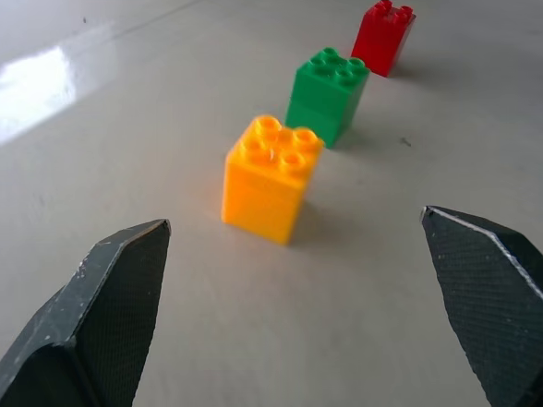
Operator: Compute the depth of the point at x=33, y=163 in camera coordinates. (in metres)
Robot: about 0.156 m
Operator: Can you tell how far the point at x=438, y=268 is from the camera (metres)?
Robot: about 0.096 m
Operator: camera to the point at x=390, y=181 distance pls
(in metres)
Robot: about 0.187 m
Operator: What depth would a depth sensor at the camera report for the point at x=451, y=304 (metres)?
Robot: about 0.088 m
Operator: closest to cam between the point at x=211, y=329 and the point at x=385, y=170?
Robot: the point at x=211, y=329
